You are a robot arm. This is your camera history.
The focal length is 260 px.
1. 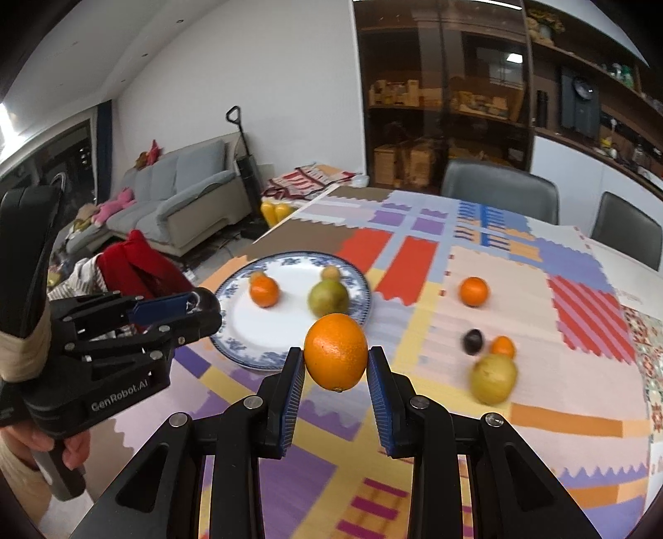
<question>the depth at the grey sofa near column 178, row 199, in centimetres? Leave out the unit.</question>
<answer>144.5</answer>
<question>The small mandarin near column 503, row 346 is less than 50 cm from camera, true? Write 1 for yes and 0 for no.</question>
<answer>1</answer>
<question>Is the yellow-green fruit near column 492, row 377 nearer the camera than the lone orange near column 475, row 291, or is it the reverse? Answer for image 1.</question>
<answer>yellow-green fruit</answer>
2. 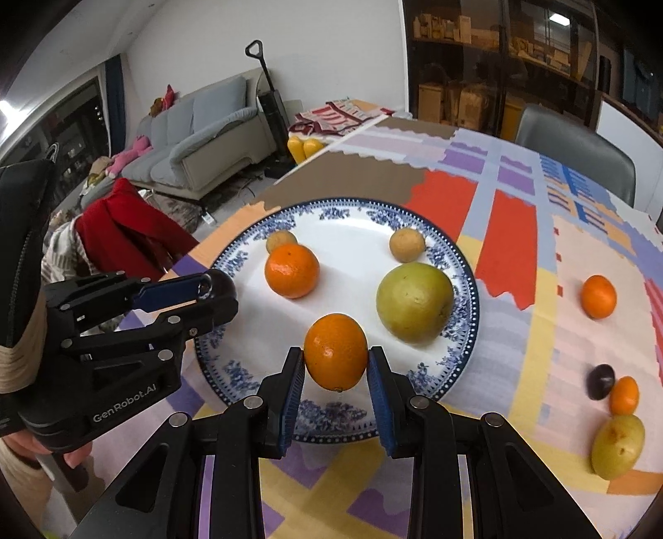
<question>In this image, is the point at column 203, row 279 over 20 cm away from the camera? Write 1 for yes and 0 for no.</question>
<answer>0</answer>
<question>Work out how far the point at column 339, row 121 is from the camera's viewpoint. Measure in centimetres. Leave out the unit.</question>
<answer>111.0</answer>
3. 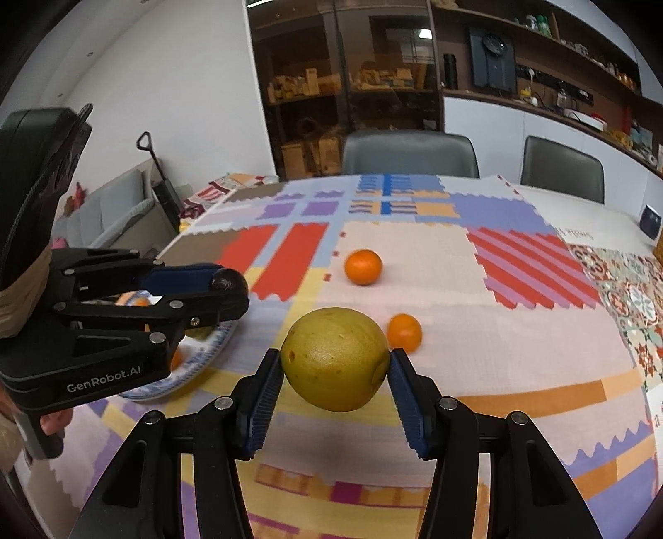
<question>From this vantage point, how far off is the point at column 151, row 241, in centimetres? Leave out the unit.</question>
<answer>162.7</answer>
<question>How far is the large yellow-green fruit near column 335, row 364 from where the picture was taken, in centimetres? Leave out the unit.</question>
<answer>9.1</answer>
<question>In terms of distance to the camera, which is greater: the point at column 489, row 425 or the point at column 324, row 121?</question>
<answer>point at column 324, row 121</answer>
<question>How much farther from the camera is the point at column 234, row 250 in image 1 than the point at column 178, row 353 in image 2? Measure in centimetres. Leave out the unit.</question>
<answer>183.2</answer>
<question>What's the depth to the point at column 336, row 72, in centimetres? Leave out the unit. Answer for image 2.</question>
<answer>119.0</answer>
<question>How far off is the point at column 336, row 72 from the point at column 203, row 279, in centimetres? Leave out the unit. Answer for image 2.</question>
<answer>168.9</answer>
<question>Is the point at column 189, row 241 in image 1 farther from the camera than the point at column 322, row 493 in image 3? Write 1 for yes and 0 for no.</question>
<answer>1</answer>
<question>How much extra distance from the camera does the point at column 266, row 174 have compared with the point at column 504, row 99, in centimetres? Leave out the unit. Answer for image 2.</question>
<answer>120.1</answer>
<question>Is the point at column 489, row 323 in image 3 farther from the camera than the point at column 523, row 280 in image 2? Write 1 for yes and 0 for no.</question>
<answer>1</answer>
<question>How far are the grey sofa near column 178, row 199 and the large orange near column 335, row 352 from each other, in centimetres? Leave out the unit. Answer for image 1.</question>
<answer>182.8</answer>
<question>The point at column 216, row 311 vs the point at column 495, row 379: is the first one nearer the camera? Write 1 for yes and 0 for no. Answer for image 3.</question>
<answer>1</answer>
